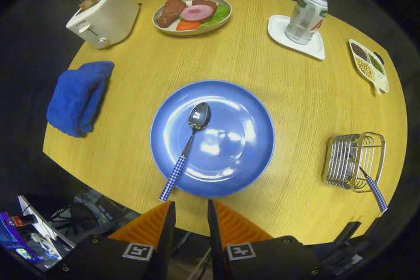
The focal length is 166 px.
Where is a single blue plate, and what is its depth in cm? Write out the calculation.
Pixel: (245, 137)
Endpoints: (150, 139), (274, 139)
Span in the image = 274 - 150 = 124 px
Actual span ≈ 20.6 cm
Depth = focal length * actual span / span in the image = 166 * 20.6 / 124 = 27.6 cm
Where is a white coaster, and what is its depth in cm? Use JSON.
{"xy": [279, 30], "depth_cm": 27.1}
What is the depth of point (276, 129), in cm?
26.5
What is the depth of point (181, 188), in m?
0.261
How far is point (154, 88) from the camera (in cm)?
31.8
